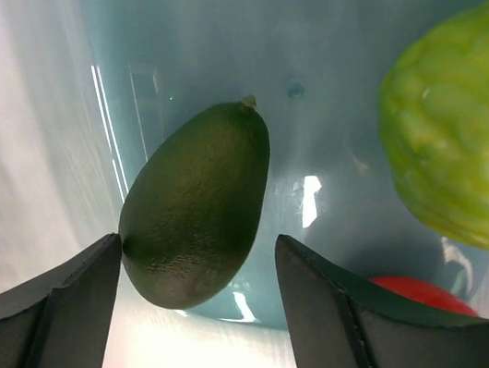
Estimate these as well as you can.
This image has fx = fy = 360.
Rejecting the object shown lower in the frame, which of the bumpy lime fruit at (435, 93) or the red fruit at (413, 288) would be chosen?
The bumpy lime fruit.
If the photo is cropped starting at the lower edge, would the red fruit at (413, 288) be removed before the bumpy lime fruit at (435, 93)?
Yes.
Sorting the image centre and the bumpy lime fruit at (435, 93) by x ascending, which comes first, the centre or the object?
The centre.
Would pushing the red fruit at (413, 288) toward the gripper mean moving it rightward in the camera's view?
No.
